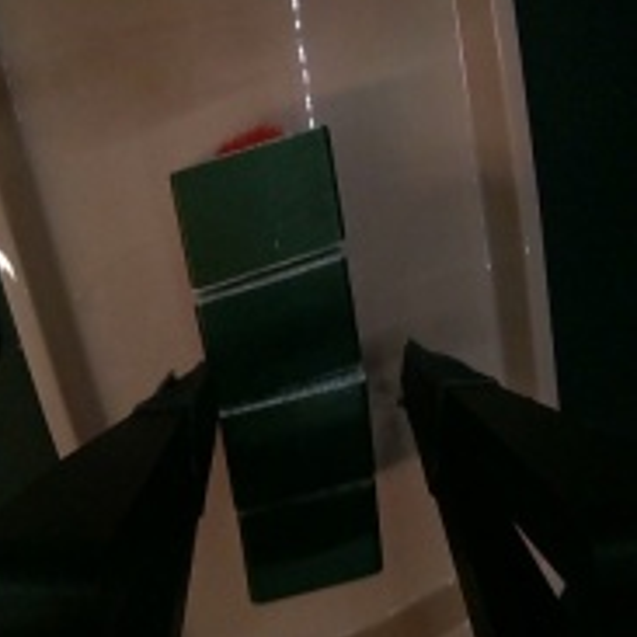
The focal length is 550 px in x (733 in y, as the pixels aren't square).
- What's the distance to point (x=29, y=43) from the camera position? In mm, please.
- 151 millimeters.
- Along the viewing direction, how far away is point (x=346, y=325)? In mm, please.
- 126 millimeters.
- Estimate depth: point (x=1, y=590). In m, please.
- 0.068 meters.
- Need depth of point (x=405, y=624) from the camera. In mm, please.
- 200 millimeters.
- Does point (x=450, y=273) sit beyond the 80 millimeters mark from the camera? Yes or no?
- Yes.
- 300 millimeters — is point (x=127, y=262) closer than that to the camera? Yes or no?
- Yes.
